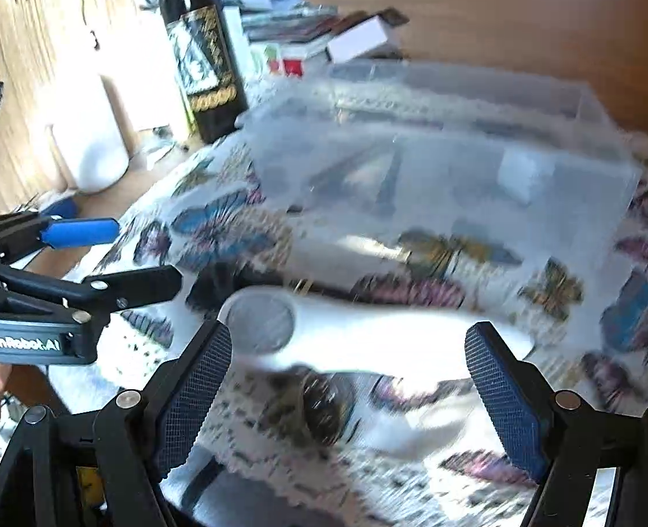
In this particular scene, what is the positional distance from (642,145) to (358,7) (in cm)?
39.3

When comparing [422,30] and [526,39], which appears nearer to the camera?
[526,39]

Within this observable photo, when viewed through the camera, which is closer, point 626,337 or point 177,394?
point 177,394

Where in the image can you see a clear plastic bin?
(437,148)

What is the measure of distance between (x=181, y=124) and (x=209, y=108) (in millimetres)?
90

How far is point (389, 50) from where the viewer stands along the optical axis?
36.7 cm

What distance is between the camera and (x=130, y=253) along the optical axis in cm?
25.9

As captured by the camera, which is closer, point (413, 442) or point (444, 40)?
point (413, 442)

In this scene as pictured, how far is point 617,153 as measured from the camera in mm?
149

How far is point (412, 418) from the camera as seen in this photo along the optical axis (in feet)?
0.474

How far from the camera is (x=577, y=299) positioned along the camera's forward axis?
169mm

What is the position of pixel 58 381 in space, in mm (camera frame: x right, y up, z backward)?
(-171, -79, -174)

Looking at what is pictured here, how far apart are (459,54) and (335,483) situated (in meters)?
0.458

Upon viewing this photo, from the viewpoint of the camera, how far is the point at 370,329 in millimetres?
148

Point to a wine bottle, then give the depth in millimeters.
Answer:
(199, 38), 309 millimeters

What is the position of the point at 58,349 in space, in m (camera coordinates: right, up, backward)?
(-0.106, -0.036, -0.111)

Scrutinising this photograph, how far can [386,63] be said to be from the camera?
0.302 meters

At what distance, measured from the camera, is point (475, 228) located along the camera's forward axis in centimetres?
21.5

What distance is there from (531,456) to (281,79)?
0.423 metres
